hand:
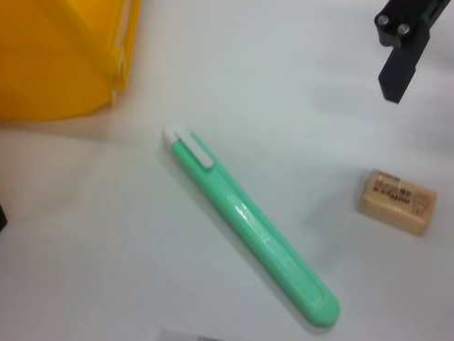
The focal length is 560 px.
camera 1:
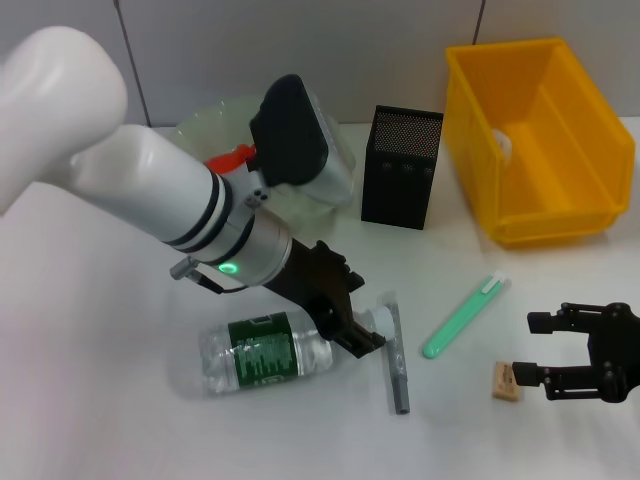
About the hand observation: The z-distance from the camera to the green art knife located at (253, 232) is 26.9 centimetres.
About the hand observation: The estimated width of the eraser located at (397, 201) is 2.3 centimetres.
